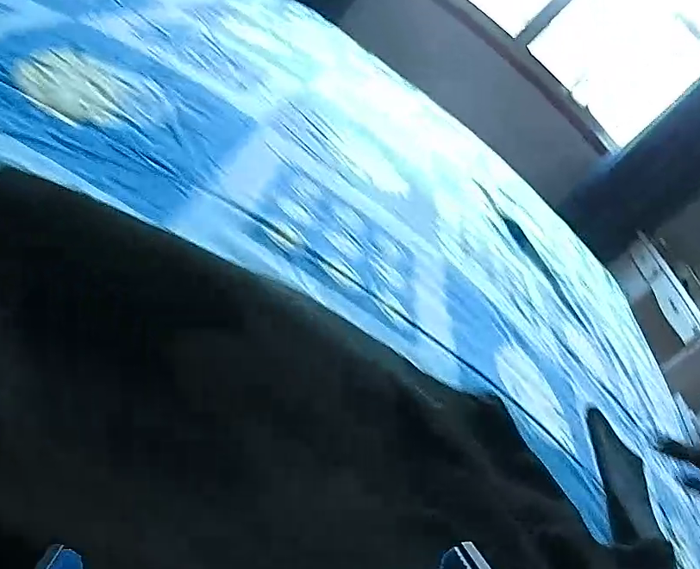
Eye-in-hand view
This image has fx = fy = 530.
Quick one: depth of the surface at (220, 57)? roughly 57.5 cm
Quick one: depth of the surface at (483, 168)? roughly 121.9 cm
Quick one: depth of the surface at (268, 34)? roughly 83.5 cm
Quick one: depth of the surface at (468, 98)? roughly 305.5 cm
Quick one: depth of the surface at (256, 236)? roughly 33.1 cm
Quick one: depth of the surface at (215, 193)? roughly 33.8 cm
